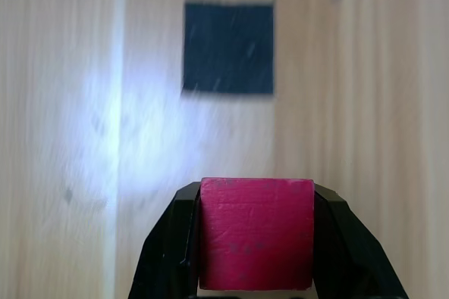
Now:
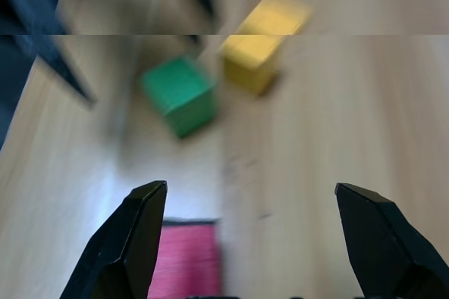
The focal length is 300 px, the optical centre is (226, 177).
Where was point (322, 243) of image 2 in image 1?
[369, 38]
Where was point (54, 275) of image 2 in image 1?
[53, 85]
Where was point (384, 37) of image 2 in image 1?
out of view
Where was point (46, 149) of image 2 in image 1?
out of view
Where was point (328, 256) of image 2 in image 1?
[376, 53]
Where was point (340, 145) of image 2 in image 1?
out of view
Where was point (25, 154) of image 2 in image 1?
out of view
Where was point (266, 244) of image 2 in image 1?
[303, 41]
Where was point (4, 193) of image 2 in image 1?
out of view
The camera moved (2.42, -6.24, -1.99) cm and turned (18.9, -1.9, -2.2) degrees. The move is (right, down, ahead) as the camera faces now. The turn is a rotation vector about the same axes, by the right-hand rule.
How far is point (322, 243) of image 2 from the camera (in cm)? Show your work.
In image 1: (369, 38)
Lens distortion: small
With the camera's turn undone = (369, 38) rotated by (-18.9, 1.9, 2.2) degrees = (372, 150)
Disparity in y = 150 - 243 = -93 px
Pixels from centre = 150 - 177 = -27 px
Depth = (focal length × move down - pixels from centre × move ahead) / disparity = (300 × (-6.24) - (-27) × (-1.99)) / (-93) = (-1872 - 53.73) / (-93) = -1925.73 / (-93) = 20.7 cm
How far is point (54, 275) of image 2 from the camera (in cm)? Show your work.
In image 1: (53, 85)
Lens distortion: small
With the camera's turn undone = (53, 85) rotated by (-18.9, 1.9, 2.2) degrees = (75, 181)
Disparity in y = 181 - 275 = -94 px
Pixels from centre = 181 - 177 = 4 px
Depth = (focal length × move down - pixels from centre × move ahead) / disparity = (300 × (-6.24) - 4 × (-1.99)) / (-94) = (-1872 - (-7.96)) / (-94) = -1864.04 / (-94) = 19.8 cm
